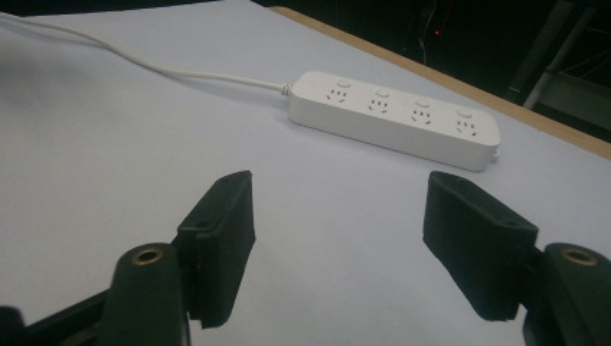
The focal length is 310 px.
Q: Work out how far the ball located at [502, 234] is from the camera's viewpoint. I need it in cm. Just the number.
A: can't see any ball
